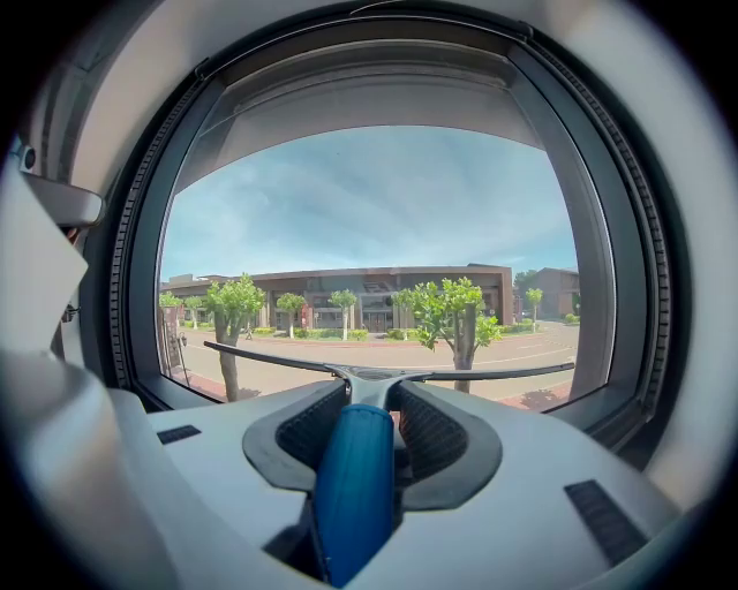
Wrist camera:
Could you check if the point at (383,131) is closer to the camera than 50cm? Answer yes or no.
No

How far is the point at (328,418) from me, looking through this camera?
Approx. 7.9cm

Estimate how far from the lens the point at (307,446) is.
Approx. 6.2cm

Depth estimate for the point at (454,406), please.
Approx. 6.3cm

What distance separates the point at (418,452) from the camera?
Approx. 7.3cm

